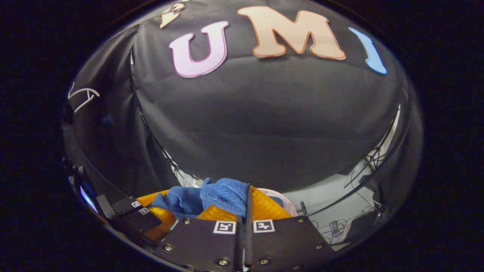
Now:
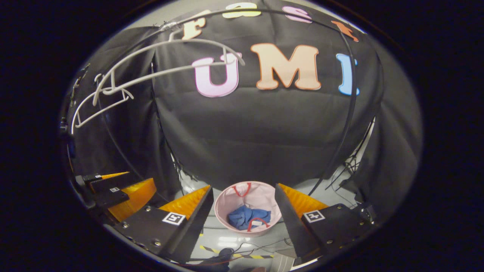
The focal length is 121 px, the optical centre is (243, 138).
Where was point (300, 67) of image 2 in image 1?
[312, 31]
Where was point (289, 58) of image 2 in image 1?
[294, 20]
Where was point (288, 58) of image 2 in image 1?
[292, 20]
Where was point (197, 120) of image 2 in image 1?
[181, 109]
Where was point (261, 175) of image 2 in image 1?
[269, 176]
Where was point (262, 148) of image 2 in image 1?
[270, 142]
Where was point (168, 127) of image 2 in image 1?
[153, 122]
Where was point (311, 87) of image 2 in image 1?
[334, 56]
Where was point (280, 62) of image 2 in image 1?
[282, 23]
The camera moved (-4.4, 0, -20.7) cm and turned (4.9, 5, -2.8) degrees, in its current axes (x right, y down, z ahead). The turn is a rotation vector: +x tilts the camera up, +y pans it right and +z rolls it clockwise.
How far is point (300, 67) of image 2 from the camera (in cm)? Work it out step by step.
Match in image 1: (312, 31)
Lens distortion: too large to triangulate
Estimated depth ~ 43.1 cm
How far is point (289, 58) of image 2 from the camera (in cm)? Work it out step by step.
Match in image 1: (294, 20)
Lens distortion: too large to triangulate
Estimated depth ~ 41.6 cm
